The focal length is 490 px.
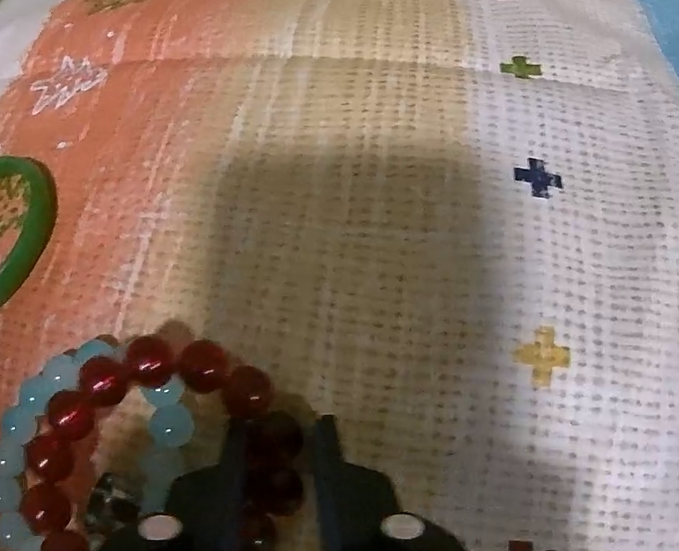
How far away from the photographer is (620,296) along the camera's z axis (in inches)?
4.96

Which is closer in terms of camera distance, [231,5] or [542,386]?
[542,386]

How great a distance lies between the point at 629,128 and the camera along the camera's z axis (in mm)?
154

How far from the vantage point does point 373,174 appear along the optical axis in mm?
149

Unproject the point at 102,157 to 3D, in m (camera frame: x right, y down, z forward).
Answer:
(-0.085, -0.045, 0.161)

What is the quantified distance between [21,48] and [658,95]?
307 millimetres

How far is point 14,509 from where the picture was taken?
10.5 cm

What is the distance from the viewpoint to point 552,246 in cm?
13.4

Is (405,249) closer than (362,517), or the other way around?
(362,517)

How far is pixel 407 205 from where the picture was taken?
0.143m

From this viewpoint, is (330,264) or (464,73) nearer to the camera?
(330,264)

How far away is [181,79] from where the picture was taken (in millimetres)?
176

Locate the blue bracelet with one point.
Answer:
(21,428)

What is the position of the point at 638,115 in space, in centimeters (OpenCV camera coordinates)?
(11.6, -6.4, 15.7)

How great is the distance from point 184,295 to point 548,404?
4.08 inches

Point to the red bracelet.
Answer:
[148, 357]

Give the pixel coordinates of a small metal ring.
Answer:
[112,500]

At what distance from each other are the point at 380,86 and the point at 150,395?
0.419 ft

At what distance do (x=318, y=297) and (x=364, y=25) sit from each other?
12.3 centimetres

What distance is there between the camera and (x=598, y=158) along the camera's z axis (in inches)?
5.82
